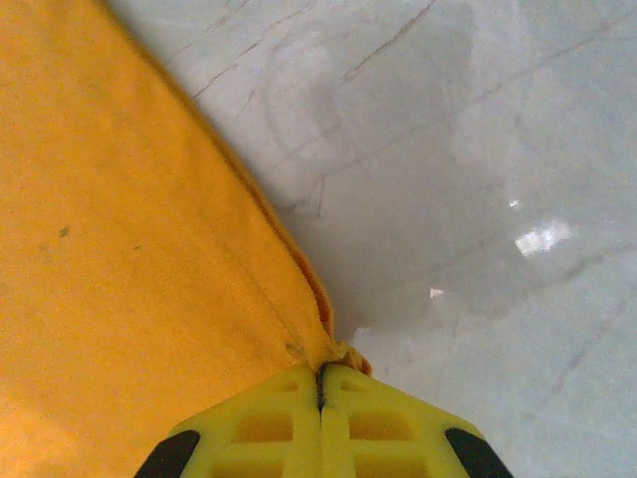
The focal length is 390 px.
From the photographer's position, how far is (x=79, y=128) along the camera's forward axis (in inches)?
3.58

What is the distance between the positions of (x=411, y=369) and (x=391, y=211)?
0.046 metres

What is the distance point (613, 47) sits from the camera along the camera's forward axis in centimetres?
7.1

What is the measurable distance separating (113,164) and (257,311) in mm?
50

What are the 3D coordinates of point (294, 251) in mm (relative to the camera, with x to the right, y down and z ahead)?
(-5, 3, 96)

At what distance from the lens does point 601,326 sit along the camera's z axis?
0.303 ft

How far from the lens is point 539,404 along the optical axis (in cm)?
10.4

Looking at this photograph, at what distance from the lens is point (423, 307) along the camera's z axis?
0.323 feet

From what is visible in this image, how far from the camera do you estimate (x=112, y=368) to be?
119mm

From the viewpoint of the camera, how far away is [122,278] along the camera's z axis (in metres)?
0.105

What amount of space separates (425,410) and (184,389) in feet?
0.252

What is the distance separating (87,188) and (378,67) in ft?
0.246

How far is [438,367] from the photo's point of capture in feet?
0.344

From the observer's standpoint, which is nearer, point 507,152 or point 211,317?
point 507,152

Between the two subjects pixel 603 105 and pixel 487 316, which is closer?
pixel 603 105

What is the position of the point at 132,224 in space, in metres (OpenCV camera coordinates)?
(-0.045, -0.004, 0.098)

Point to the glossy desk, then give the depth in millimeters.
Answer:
(478, 149), 82 millimeters

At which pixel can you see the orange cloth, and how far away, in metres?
(129, 249), 0.101 metres
